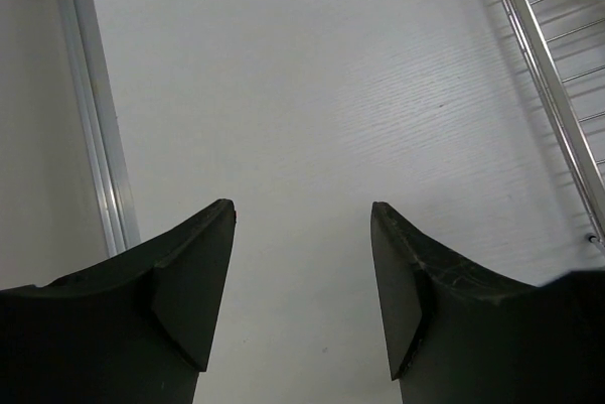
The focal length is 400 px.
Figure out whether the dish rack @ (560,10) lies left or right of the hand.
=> Right.
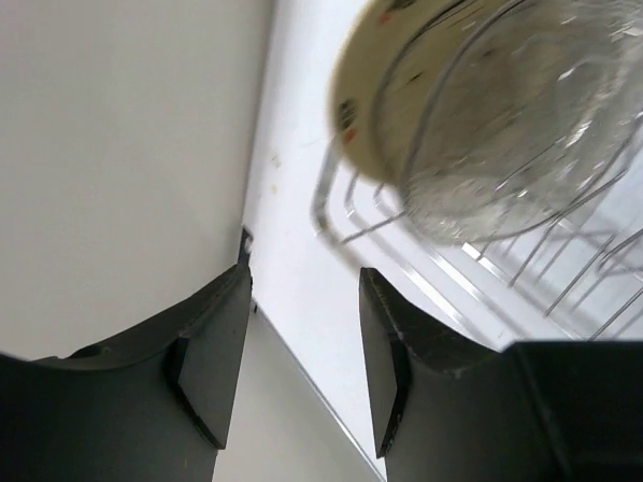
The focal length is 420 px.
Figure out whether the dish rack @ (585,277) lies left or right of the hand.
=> Right.
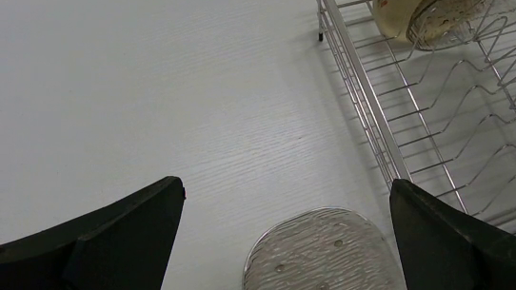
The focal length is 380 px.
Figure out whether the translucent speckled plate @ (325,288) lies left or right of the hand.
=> Right.
